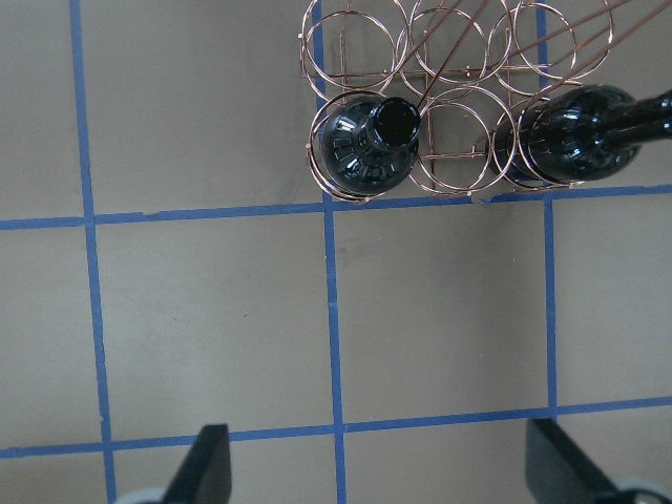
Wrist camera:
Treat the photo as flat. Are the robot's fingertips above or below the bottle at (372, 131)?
below
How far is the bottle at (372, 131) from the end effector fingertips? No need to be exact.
16 cm
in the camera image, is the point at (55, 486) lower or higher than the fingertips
lower
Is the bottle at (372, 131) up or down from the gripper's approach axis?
up
